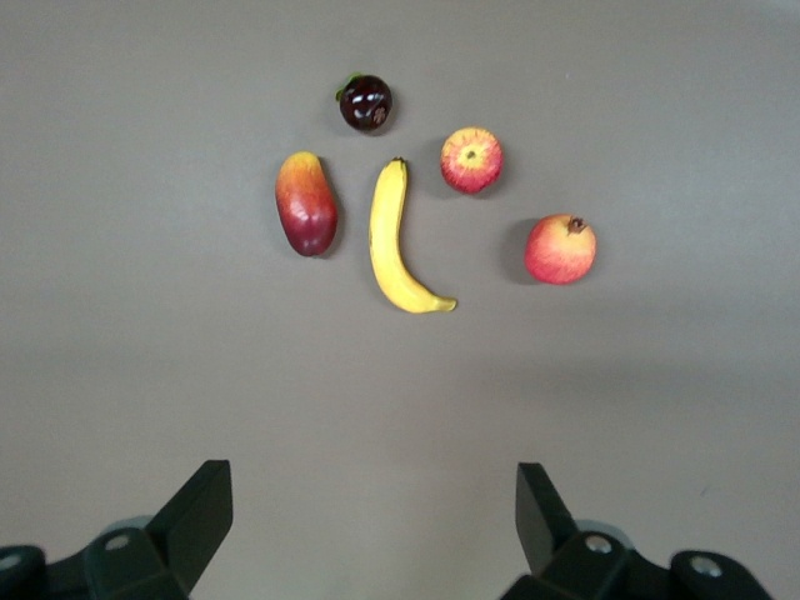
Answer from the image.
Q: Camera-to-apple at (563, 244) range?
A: 51.5 cm
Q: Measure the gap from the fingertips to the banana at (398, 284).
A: 41.5 cm
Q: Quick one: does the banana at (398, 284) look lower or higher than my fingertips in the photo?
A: higher
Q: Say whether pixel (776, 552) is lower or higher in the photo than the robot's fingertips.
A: lower
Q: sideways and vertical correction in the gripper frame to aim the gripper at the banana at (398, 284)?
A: 0.3 cm to the right and 5.1 cm up
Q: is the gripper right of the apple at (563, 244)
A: no
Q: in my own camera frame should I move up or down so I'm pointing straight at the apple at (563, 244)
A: up
